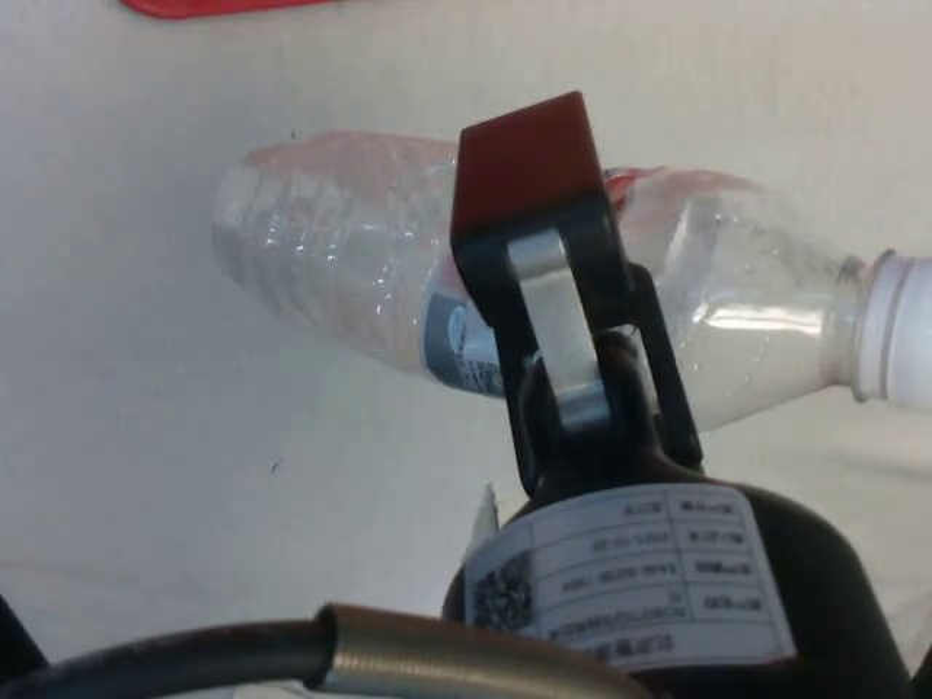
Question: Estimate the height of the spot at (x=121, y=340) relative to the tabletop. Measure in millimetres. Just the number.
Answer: 0

